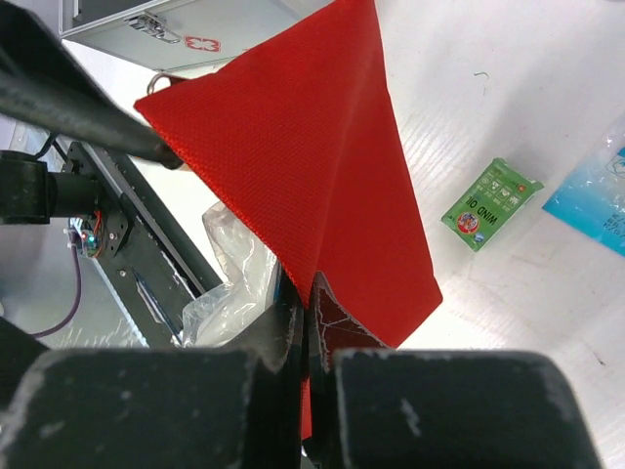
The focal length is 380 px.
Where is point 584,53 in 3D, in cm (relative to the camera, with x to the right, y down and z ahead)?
(17.3, -11.6, 24.0)

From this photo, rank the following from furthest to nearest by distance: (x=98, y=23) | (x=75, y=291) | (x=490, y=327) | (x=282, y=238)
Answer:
(x=75, y=291) > (x=98, y=23) > (x=490, y=327) > (x=282, y=238)

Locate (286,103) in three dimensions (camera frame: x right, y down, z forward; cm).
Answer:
(-0.8, -4.1, 11.7)

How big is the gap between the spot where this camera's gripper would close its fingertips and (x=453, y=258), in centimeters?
17.7

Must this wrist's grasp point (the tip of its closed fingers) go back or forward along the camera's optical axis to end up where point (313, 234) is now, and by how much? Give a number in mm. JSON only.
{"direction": "back", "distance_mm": 32}

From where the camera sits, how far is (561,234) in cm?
25.1

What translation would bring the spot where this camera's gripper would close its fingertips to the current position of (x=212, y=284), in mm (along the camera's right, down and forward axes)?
(-114, 40, 293)

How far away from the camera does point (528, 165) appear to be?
259 mm

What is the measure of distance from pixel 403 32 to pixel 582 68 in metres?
0.130

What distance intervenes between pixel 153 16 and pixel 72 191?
30.3 centimetres

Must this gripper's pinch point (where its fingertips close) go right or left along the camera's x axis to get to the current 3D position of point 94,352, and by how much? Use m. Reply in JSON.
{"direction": "left", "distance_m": 0.018}

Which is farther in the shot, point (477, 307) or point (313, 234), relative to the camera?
point (477, 307)

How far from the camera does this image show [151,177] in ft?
1.614

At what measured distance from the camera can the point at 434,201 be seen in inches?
11.63

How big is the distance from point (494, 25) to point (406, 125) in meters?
0.089

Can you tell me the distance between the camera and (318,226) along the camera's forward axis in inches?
4.69

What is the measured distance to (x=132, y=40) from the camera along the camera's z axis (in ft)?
1.196

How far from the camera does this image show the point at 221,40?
34.9 cm

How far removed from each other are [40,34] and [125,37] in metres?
0.288

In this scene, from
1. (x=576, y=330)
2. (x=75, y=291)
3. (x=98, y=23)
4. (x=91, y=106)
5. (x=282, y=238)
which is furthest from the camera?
(x=75, y=291)

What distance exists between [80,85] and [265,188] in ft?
0.214

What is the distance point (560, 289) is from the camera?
0.827 ft

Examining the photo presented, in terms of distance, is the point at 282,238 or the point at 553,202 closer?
the point at 282,238

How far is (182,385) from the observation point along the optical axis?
1.29 inches

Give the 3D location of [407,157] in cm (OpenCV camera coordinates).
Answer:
(7.7, -6.3, 30.6)

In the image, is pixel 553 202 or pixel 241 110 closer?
pixel 241 110

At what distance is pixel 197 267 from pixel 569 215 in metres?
0.373
